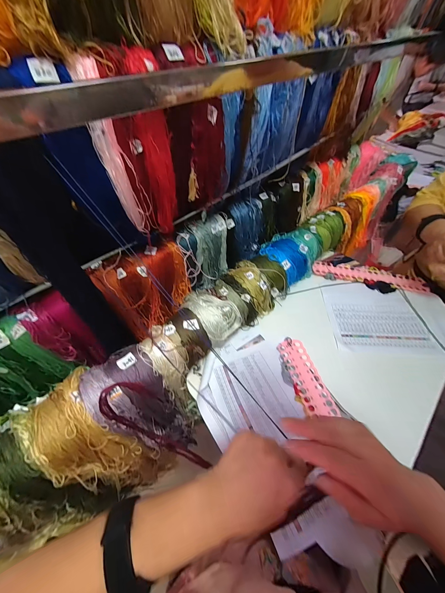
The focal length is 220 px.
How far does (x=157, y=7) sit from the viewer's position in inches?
11.20

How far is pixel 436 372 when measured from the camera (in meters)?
0.43

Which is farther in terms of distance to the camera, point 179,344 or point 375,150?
point 375,150

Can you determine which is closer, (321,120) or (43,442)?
(43,442)

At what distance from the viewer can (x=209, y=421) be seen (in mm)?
402

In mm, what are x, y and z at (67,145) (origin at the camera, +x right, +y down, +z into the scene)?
(-197, -192, 282)

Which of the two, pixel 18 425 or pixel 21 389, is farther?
pixel 21 389

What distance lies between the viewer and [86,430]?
1.088 ft

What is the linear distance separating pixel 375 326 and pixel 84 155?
0.64 m

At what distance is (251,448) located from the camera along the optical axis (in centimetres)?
21.3

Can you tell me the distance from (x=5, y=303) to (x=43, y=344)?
93mm

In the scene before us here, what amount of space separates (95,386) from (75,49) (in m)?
0.43

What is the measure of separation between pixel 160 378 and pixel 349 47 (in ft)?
2.52

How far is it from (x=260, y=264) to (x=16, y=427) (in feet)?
1.65

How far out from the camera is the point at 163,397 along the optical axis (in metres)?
0.42

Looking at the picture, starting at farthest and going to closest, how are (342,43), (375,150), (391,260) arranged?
(391,260) → (375,150) → (342,43)

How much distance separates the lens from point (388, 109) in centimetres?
178.3

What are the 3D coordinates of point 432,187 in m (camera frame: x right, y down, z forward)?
(0.554, -0.288, 0.588)

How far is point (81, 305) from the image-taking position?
344 mm

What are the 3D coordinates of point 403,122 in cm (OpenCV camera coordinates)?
(150.7, -144.8, 185.7)

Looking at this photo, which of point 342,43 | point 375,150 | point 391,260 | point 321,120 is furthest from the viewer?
point 391,260

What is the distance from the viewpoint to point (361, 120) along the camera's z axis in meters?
0.67

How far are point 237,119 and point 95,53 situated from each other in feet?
0.78
